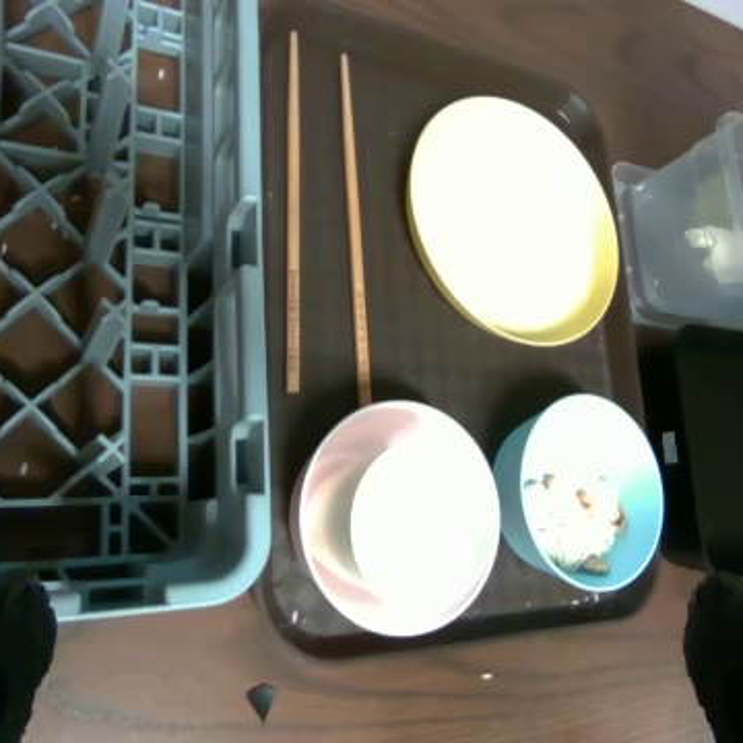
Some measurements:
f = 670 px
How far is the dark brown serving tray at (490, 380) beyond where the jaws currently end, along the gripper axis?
33.4 cm ahead.
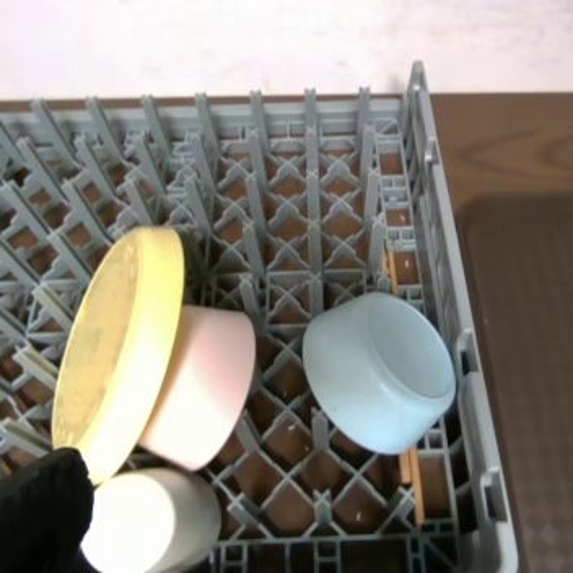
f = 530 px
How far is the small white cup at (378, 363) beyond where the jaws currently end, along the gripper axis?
21.4 cm ahead.
